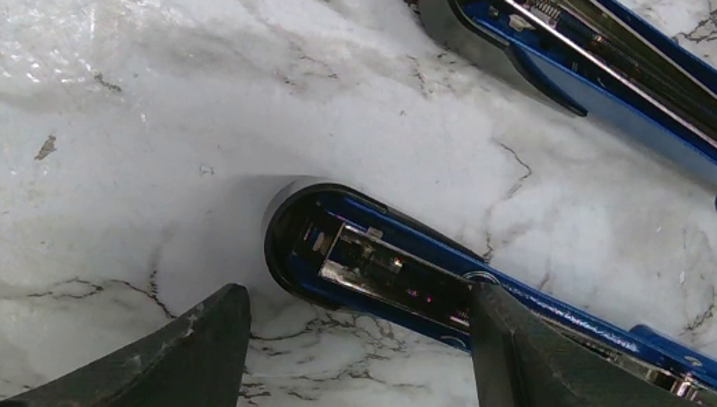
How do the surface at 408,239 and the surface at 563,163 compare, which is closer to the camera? surface at 408,239
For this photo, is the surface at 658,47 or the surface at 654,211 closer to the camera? surface at 658,47
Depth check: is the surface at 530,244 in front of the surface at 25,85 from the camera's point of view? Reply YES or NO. NO
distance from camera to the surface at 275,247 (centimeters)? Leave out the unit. 14.0
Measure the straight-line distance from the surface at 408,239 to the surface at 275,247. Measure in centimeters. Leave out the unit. 3.2
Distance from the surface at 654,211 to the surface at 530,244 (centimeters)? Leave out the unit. 5.0
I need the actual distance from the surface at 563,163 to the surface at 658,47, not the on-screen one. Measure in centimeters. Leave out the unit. 4.3
